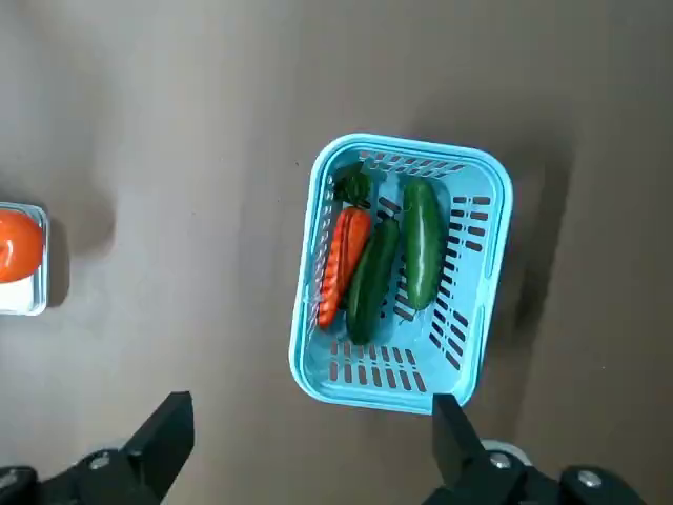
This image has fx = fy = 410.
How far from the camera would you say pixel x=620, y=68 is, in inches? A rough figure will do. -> 21 inches
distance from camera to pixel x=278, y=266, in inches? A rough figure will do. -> 22 inches
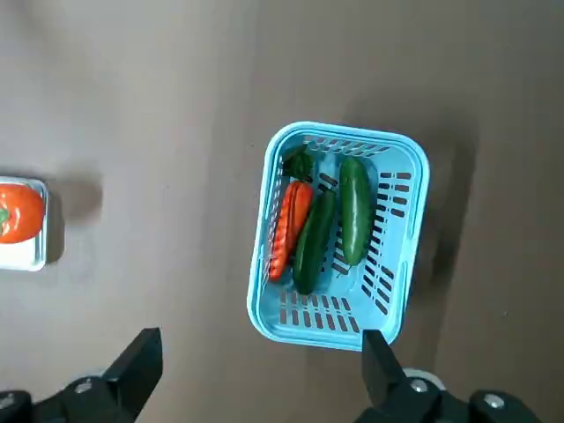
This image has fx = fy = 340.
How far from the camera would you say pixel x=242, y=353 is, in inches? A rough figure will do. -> 23 inches
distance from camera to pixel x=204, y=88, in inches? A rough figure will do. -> 21 inches
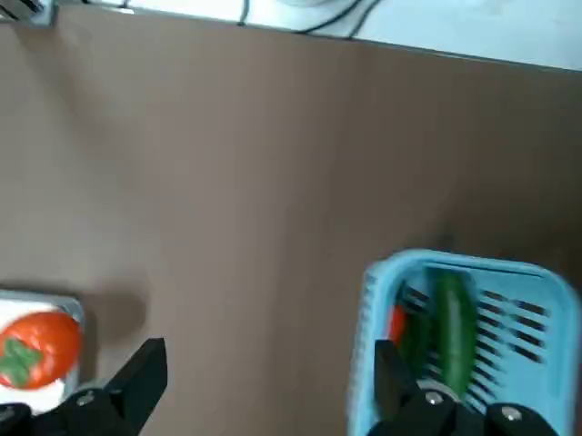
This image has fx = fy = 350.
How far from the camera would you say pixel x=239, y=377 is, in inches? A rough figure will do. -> 19 inches
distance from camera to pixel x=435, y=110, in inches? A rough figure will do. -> 19 inches
